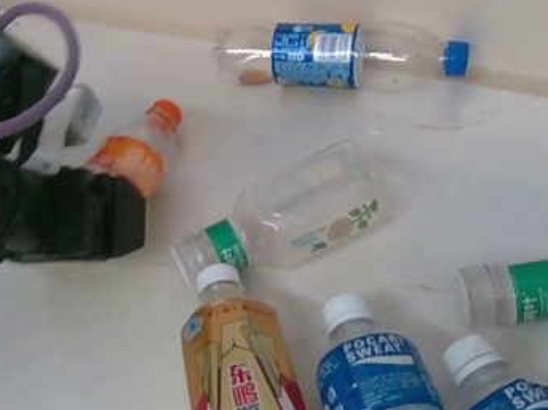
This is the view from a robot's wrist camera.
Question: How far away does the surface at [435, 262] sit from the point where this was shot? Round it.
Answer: Around 46 cm.

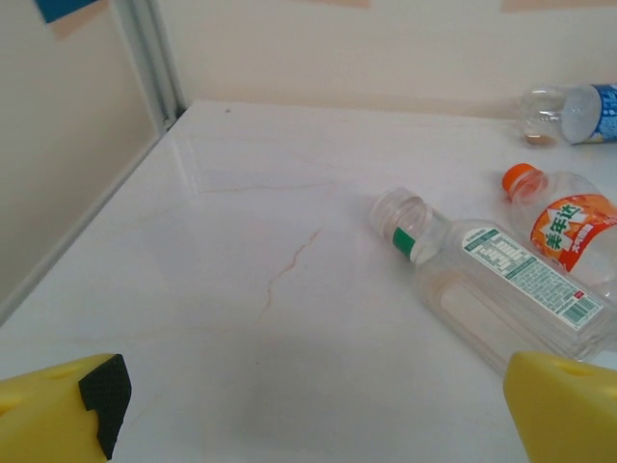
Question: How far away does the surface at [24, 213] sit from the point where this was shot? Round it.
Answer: Around 33 cm.

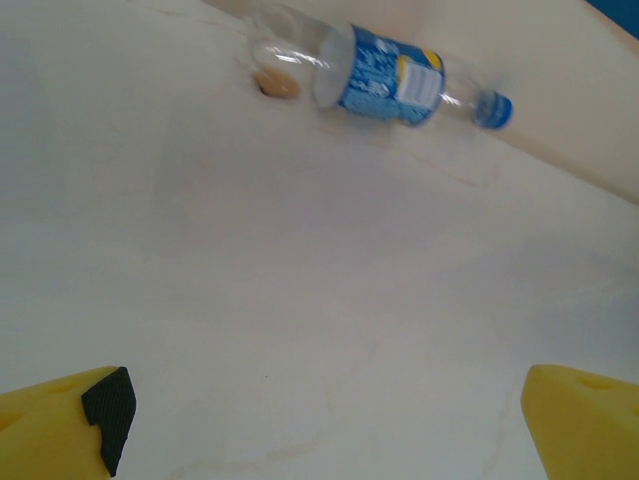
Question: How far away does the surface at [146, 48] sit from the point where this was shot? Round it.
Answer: Around 24 cm.

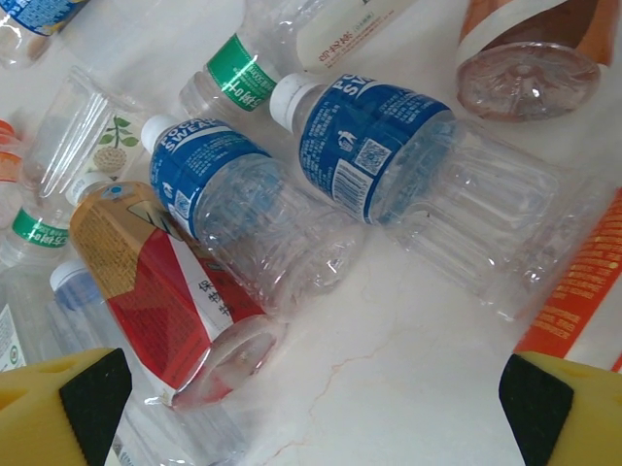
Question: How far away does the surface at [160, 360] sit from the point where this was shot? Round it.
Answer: Around 18 cm.

